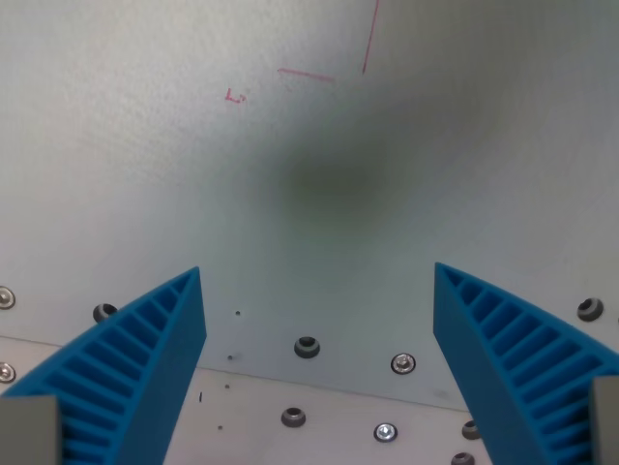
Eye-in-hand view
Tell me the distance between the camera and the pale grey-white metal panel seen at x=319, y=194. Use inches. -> 14.6 in
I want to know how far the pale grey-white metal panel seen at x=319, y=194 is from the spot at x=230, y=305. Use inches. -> 4.1 in
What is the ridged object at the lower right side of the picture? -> a blue gripper finger
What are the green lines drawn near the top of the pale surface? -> The lines drawn near the top are red or pinkish, not green.
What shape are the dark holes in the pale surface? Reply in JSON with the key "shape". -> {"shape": "round"}
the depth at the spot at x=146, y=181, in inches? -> 14.5 in
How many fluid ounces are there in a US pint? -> There are 16 US fluid ounces in a US pint.
